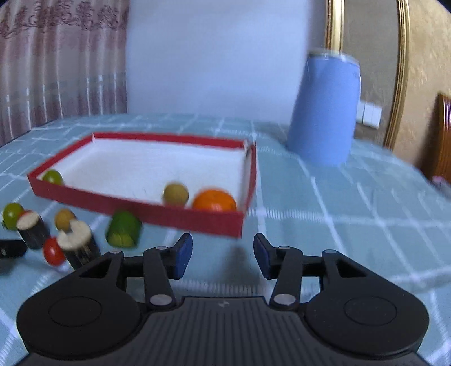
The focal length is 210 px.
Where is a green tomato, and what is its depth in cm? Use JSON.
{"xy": [53, 177], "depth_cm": 22.5}
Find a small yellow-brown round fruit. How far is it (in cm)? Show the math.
Position in the image: (176, 194)
Opposite edges: (163, 193), (188, 195)
Span in the image = sqrt((188 - 163)^2 + (195 - 193)^2) = 25 px
Actual span: about 2.8 cm
Distance from the camera = focal length * actual span / span in the image = 210 * 2.8 / 25 = 23.5 cm
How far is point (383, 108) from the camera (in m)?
0.687
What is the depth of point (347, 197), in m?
0.284
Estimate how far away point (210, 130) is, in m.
0.515
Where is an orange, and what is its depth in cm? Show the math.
Position in the image: (210, 200)
Opposite edges: (194, 198), (235, 202)
Span in the image = sqrt((235 - 194)^2 + (202 - 198)^2) = 41 px
Actual span: about 4.0 cm
Distance from the camera = focal length * actual span / span in the image = 210 * 4.0 / 41 = 20.5 cm
